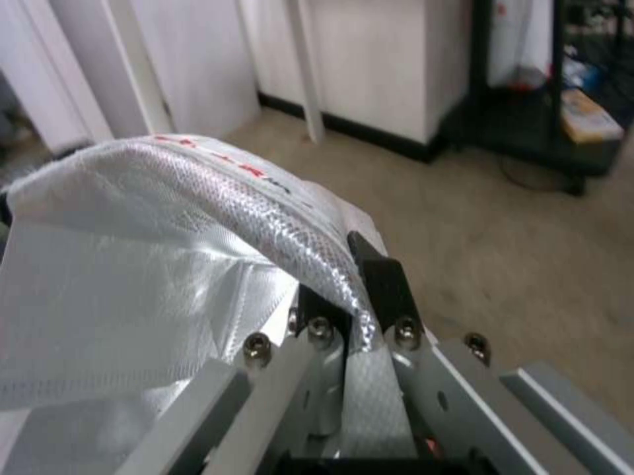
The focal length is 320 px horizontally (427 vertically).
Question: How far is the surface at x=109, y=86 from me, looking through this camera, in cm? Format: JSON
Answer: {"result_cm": 113.6}

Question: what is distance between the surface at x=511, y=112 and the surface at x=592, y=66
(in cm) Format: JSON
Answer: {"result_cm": 27.4}

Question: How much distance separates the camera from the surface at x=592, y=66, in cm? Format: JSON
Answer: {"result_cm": 93.6}

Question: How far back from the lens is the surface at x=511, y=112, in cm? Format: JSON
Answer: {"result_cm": 91.5}

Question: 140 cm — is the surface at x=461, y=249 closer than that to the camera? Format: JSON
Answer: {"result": true}

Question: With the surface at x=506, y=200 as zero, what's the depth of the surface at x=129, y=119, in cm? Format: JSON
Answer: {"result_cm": 41.2}

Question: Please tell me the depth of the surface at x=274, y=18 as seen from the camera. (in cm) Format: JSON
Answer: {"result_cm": 123.7}

